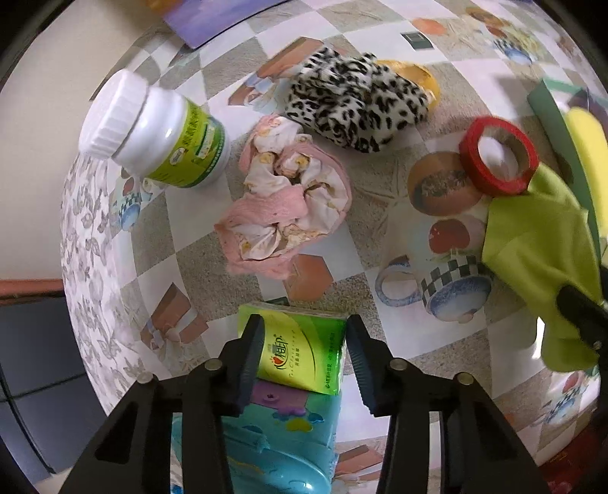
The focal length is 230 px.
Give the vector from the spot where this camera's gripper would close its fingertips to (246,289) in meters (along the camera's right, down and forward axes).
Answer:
(-0.038, -0.015, 0.023)

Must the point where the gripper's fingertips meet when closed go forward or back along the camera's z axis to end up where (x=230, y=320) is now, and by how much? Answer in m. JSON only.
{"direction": "forward", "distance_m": 0.028}

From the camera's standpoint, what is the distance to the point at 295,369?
0.383 feet

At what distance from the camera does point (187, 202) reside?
16.8cm

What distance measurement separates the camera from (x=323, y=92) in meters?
0.10

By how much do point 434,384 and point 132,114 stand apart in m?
0.17

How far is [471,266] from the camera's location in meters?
0.11

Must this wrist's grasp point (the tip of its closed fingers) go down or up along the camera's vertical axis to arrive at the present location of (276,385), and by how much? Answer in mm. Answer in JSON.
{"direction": "down", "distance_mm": 36}

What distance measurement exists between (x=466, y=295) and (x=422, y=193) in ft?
0.22

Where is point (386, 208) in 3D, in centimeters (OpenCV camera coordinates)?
(4.8, -3.0, 12.6)

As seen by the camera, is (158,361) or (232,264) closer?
(232,264)

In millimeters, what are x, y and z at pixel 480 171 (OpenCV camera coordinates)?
(99, -50, 95)

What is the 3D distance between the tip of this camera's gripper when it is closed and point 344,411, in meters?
0.08

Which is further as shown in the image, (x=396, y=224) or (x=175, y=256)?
(x=175, y=256)

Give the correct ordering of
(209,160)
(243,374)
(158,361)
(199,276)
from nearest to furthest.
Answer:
(243,374) < (209,160) < (199,276) < (158,361)

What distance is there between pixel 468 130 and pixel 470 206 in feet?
0.15

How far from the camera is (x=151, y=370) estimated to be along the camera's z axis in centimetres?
19.5

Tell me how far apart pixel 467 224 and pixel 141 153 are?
0.19 meters

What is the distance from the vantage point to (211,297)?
0.535ft

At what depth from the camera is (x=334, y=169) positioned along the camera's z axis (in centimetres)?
11.2

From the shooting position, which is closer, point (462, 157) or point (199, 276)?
point (462, 157)

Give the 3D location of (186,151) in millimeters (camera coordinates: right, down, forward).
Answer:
(-68, -65, 113)

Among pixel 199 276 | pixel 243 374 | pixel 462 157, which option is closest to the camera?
pixel 243 374

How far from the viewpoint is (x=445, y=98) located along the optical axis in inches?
4.24

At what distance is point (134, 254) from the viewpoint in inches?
7.60

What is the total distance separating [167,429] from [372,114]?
157 millimetres

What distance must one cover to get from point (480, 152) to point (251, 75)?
186 mm
